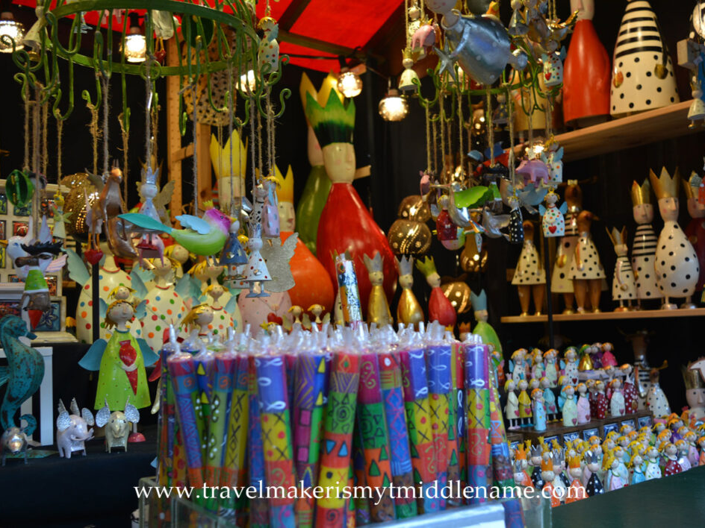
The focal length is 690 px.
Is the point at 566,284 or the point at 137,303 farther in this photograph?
the point at 566,284

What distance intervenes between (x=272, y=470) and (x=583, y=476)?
1.25 meters

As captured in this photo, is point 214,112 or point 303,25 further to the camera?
point 303,25

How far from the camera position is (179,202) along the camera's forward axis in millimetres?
3427

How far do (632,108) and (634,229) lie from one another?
686 millimetres

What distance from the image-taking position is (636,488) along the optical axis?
124 cm

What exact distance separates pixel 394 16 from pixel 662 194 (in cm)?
196

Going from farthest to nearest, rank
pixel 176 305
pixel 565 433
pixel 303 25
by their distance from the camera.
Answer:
pixel 303 25
pixel 176 305
pixel 565 433

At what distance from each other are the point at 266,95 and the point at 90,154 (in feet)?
7.36

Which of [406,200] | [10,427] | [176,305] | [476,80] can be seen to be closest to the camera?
[476,80]

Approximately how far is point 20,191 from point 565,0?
2.57 meters

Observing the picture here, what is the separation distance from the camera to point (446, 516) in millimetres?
747

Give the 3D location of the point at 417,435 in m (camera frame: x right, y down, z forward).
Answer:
(0.08, 0.20, 0.79)

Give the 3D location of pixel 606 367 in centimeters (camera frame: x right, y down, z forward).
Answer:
(96, 39, 261)

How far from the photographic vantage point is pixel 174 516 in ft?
2.73

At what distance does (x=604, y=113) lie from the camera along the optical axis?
8.71ft

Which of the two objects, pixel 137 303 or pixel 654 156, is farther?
pixel 654 156

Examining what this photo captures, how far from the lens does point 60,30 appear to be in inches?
135

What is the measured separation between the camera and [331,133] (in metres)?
3.65

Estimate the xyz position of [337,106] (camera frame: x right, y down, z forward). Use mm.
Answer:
(-75, -818, 3587)

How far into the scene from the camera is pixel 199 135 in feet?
11.5

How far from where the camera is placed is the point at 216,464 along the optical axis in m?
0.79

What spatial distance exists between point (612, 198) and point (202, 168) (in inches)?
77.0
